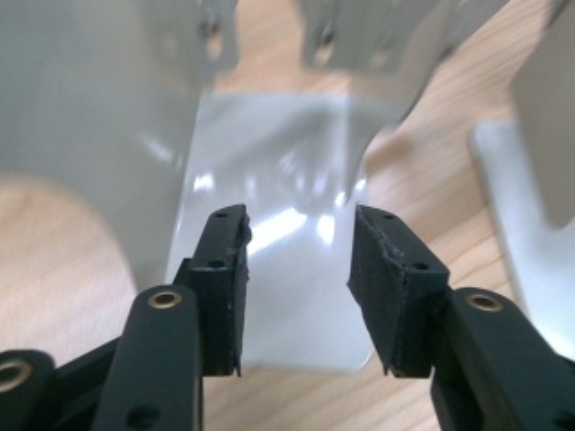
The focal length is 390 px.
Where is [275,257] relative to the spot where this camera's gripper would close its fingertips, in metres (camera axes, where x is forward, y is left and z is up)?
(0.051, 0.007, -0.010)

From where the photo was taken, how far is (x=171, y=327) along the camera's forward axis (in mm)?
61

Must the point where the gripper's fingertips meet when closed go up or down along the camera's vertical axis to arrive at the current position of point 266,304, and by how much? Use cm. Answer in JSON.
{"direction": "down", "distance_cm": 2.8}

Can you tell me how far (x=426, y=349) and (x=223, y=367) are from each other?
1.54 inches

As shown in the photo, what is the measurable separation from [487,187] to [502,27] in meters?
0.115

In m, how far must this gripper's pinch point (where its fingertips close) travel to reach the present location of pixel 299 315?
0.052

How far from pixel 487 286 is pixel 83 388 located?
15.5 centimetres

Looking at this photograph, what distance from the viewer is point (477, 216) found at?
0.586ft

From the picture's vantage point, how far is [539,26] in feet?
0.781

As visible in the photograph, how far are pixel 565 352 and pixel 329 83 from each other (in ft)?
0.521

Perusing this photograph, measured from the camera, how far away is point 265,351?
14.8 cm

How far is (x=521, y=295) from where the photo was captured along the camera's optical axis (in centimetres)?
16.3

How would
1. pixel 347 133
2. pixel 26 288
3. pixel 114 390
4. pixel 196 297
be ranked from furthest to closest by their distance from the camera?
1. pixel 347 133
2. pixel 26 288
3. pixel 196 297
4. pixel 114 390

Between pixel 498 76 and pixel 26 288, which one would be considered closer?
pixel 26 288

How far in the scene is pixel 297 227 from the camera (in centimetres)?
17.2

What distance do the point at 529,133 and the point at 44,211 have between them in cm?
23.1

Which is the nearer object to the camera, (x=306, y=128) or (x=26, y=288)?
(x=26, y=288)

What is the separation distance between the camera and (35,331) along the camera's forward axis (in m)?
0.146

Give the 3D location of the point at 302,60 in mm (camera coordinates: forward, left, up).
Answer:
(218, -8, 86)

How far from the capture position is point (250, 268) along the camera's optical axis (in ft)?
0.532

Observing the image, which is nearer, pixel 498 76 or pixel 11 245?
pixel 11 245

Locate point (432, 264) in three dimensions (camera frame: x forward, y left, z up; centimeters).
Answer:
(7.4, -2.7, -0.9)

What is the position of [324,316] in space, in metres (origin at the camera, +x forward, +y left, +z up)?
(0.155, -0.014, -0.040)

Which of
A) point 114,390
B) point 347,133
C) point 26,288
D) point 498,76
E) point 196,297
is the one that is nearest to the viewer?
point 114,390

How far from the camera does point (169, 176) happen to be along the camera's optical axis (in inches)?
6.73

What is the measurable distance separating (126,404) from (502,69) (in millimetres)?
245

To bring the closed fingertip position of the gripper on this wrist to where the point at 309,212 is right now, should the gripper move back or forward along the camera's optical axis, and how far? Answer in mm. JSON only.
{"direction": "forward", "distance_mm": 61}
